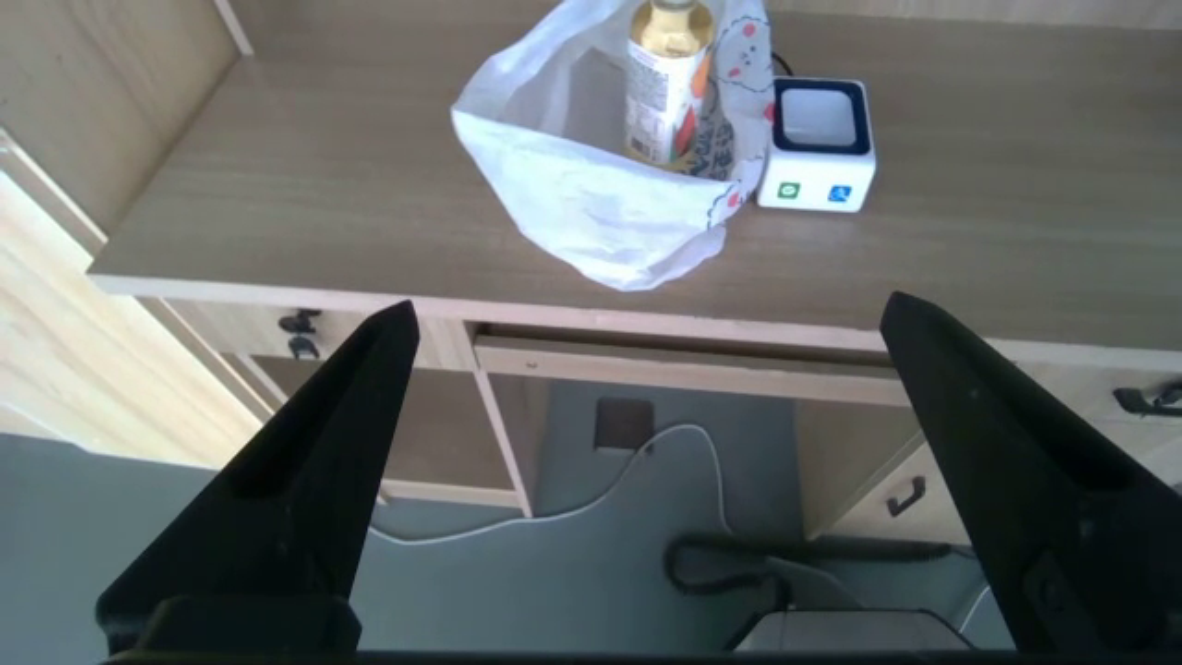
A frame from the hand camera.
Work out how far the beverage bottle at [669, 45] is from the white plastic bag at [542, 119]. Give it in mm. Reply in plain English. The white plastic bag at [542, 119] lies at a distance from the beverage bottle at [669, 45] of about 150 mm.
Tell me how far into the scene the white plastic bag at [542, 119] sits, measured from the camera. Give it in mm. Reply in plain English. Relative to the camera, the white plastic bag at [542, 119] sits at a depth of 584 mm.
